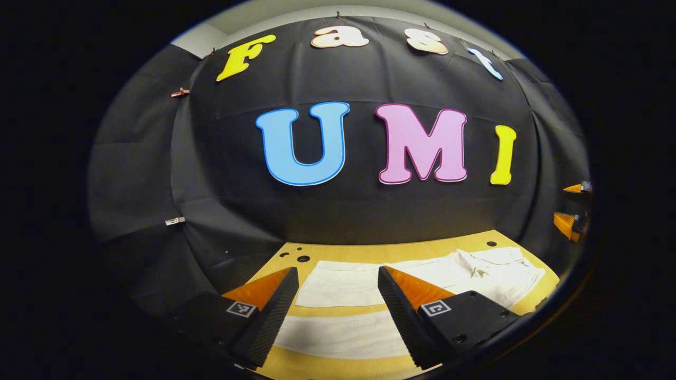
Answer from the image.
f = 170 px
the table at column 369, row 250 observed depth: 66.6 centimeters
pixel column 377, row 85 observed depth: 47.7 centimeters
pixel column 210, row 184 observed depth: 59.7 centimeters
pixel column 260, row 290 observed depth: 9.3 centimeters
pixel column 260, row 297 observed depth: 8.2 centimeters
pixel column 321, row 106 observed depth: 50.1 centimeters
